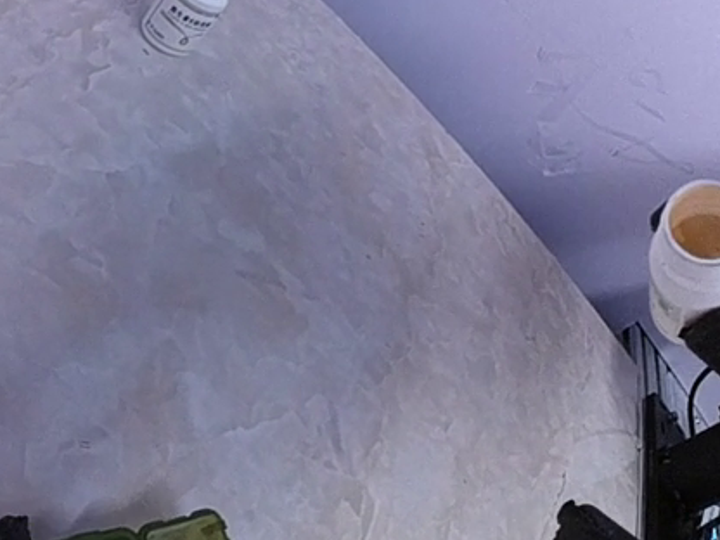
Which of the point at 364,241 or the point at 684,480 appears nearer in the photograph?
the point at 364,241

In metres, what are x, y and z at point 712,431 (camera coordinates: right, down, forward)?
(0.284, 0.129, 0.425)

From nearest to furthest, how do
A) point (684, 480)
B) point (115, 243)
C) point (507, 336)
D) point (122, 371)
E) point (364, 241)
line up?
point (122, 371) → point (115, 243) → point (364, 241) → point (507, 336) → point (684, 480)

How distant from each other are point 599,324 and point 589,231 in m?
0.117

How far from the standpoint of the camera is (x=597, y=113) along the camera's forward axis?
1.835ft

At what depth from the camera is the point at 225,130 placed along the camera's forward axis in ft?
1.003

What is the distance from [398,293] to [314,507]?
14.5 cm

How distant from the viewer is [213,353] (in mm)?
223

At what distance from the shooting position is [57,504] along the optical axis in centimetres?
15.1

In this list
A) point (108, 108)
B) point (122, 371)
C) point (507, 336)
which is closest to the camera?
point (122, 371)

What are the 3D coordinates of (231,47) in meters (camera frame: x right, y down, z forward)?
(-0.078, -0.138, 0.357)

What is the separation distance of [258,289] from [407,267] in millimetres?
119

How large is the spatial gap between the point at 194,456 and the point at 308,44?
0.339 m

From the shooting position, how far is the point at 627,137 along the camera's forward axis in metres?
0.560

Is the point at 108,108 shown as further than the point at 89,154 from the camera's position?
Yes

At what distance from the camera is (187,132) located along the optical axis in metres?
0.284

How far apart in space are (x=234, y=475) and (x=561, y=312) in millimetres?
360

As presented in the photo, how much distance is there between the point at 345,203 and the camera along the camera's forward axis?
347 millimetres

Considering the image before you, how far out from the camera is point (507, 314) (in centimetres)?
41.7

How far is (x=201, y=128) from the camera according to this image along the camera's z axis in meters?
0.292

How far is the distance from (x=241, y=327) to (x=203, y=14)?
0.168 metres

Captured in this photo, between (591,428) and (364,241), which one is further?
(591,428)

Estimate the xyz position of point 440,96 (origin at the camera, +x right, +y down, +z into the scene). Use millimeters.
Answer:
(85, -177, 609)
